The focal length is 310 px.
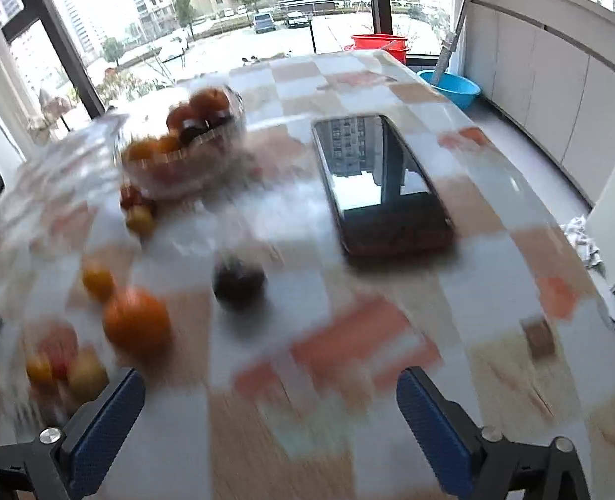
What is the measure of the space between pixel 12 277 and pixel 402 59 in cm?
168.8

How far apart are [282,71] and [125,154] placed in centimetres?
29.1

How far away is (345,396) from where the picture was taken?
0.130 metres

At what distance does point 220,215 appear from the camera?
0.712 ft

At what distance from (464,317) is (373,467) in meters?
0.089

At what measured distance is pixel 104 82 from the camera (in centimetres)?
172.4

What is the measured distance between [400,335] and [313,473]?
0.260 feet

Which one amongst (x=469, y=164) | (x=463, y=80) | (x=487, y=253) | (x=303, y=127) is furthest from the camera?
(x=463, y=80)

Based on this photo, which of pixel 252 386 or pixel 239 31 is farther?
pixel 239 31

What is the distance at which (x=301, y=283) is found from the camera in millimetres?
173

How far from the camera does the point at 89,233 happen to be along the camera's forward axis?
23.1cm

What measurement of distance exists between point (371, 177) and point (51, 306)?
0.271 m

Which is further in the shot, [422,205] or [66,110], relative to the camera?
[66,110]

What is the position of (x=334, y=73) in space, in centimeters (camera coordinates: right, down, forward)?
(4.5, -24.8, 37.8)

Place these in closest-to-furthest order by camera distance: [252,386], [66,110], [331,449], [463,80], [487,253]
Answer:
[331,449], [252,386], [487,253], [66,110], [463,80]

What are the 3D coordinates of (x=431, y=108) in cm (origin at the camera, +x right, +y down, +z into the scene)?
(13.8, -15.6, 28.9)

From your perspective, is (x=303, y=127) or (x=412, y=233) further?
(x=303, y=127)

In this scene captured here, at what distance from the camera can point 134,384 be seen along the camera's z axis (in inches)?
3.58

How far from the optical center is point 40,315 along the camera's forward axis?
0.583ft

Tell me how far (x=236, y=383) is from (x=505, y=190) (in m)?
0.233

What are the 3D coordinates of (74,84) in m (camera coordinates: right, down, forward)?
(-1.279, -1.020, 1.193)

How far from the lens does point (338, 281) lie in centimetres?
17.1

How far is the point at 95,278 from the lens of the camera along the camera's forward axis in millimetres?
170
